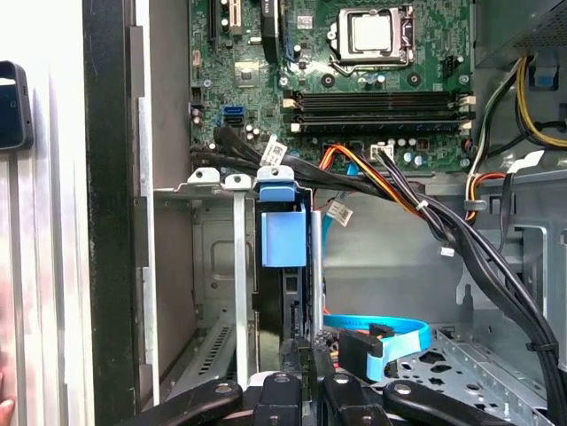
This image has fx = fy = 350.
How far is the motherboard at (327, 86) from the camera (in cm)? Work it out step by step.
True size ≈ 24.3 cm
Edge pixels: (191, 86), (470, 86)
Size in the image = 470 - 191 = 279 px
Distance = focal length * true size / size in the image = 350 * 24.3 / 279 = 30.5 cm
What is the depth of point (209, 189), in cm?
19.1
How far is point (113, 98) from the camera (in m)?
0.149
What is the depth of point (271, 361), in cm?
17.3
